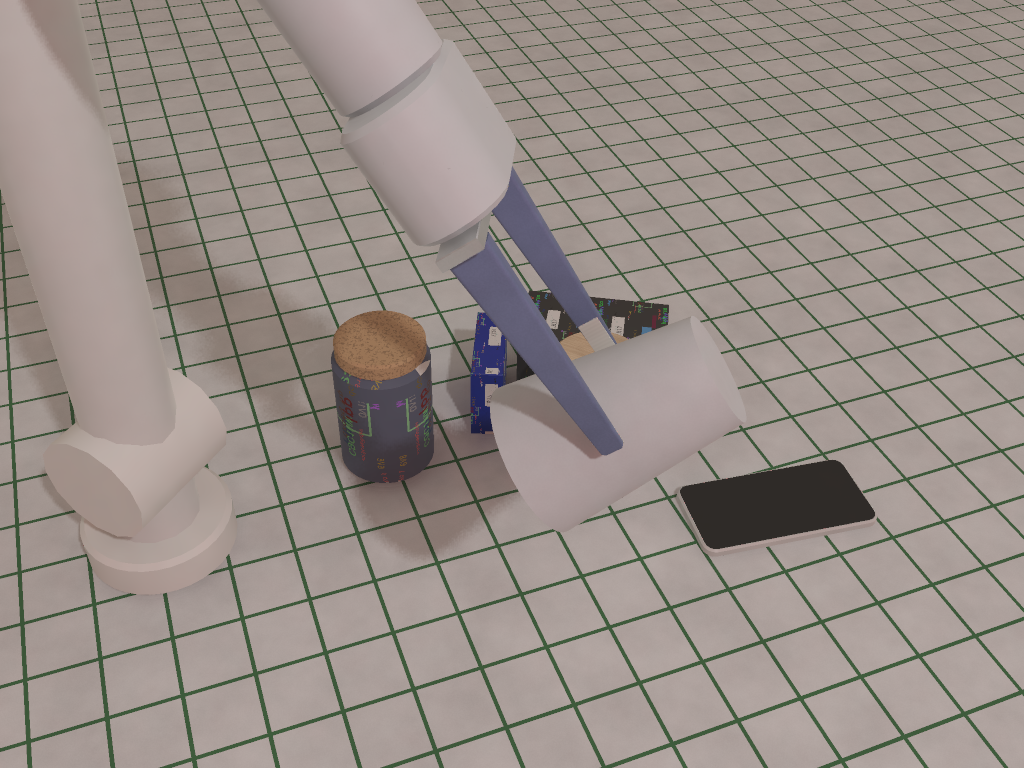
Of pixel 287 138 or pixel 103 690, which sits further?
pixel 287 138

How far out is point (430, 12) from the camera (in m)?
1.627

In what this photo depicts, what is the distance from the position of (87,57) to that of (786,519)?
60.5 cm

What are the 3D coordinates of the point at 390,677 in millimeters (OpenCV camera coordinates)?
(-86, 207, 754)

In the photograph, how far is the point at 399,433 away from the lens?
85.2 centimetres

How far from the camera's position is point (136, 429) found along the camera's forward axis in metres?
0.723

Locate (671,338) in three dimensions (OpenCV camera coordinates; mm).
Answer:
(76, -22, 506)

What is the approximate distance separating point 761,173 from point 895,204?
159 millimetres

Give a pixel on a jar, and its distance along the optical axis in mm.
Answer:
(383, 396), 822 mm

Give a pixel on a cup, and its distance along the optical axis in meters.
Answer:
[645,404], 0.500 meters

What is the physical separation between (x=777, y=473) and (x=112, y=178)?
569mm

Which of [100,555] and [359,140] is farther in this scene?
[100,555]

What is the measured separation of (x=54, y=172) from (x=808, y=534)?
604mm

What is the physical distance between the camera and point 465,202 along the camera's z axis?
43.2 cm

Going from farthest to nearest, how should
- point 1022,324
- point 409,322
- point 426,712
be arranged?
point 1022,324, point 409,322, point 426,712

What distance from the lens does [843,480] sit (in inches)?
35.28

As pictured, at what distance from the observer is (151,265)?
1.119 m

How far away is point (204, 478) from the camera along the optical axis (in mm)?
846

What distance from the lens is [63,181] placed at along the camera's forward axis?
59.4cm
